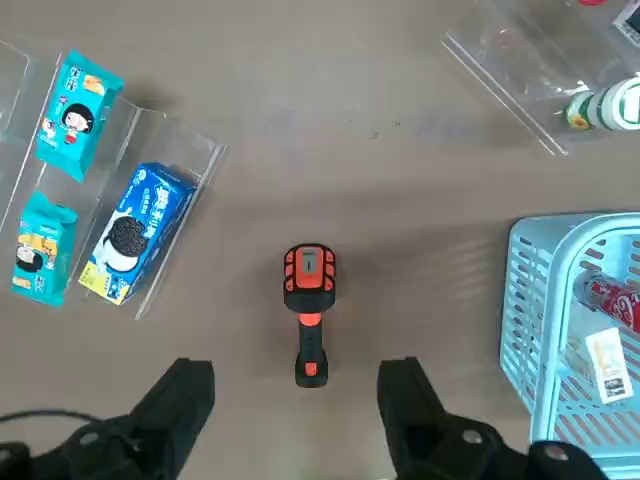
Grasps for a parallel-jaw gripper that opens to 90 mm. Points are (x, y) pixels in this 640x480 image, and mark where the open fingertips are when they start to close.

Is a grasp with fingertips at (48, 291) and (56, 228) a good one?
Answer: No

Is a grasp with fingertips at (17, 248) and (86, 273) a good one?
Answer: Yes

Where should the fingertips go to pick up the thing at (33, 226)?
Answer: [[12, 261], [87, 276]]

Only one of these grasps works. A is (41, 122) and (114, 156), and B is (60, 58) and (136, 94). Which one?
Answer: A

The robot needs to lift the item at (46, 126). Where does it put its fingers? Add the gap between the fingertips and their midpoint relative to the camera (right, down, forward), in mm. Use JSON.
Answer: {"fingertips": [[39, 123], [113, 166]], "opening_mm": 89, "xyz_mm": [-275, -110, 429]}

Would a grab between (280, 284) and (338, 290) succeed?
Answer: Yes

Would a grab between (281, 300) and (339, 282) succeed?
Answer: Yes

